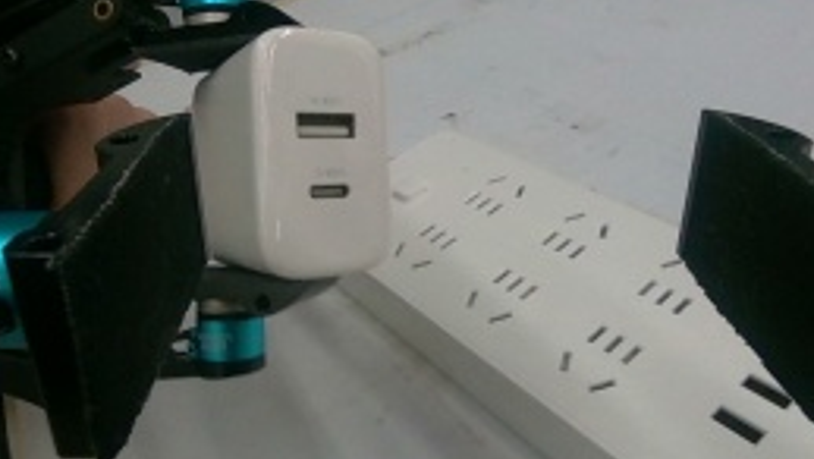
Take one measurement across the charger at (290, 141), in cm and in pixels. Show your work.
Actual size ≈ 4.7 cm
Opposite edges: (290, 26), (290, 278)
Size in pixels = 278 - 26 = 252 px
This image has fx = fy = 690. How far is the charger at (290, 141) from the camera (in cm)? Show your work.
Depth = focal length × actual size / size in pixels = 690 × 4.7 / 252 = 12.9 cm
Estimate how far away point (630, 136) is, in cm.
34.3
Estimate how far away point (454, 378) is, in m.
0.24
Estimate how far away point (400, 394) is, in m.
0.25
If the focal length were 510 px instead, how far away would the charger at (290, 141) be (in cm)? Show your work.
Depth = focal length × actual size / size in pixels = 510 × 4.7 / 252 = 9.5 cm
